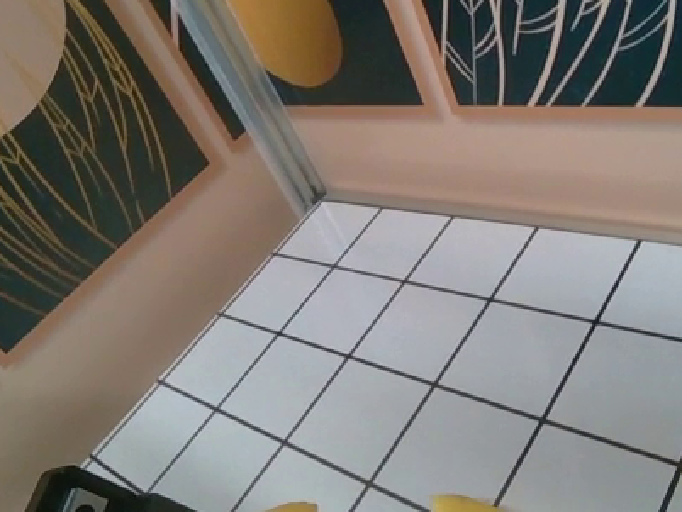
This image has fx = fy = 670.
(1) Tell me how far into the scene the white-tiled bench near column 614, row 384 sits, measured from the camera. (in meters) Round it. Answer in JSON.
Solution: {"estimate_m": 0.49}
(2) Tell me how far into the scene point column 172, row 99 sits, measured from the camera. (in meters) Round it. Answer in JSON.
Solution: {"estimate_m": 0.77}
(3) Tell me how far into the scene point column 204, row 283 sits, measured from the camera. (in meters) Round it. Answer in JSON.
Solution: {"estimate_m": 0.82}
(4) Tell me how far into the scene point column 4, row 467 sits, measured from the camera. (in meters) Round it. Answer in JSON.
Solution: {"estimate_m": 0.68}
